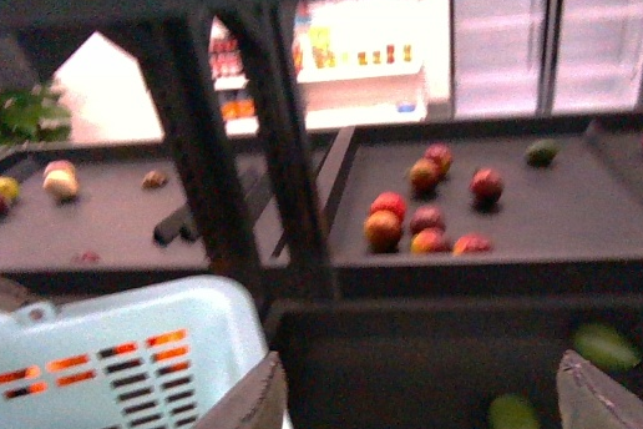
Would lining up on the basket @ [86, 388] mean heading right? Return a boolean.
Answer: False
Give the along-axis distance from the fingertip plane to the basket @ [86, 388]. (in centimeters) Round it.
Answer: Looks like 17 centimeters.
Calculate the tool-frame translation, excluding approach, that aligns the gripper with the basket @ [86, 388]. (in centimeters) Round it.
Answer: Move the gripper 20 centimeters left and 18 centimeters down.
